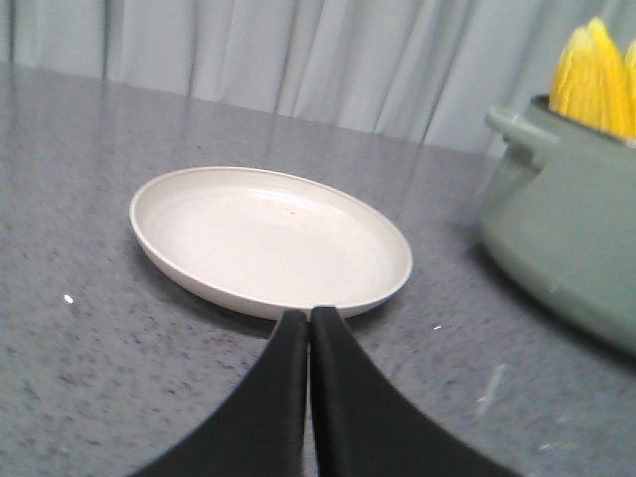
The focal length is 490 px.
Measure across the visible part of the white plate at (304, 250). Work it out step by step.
Physical span ≈ 18.2 cm
Edges: (130, 219), (411, 270)
Apparent span = √((411 − 130)² + (270 − 219)²) = 286 px
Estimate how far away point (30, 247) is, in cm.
30.3
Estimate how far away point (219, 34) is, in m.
0.698
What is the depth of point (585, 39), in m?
0.419
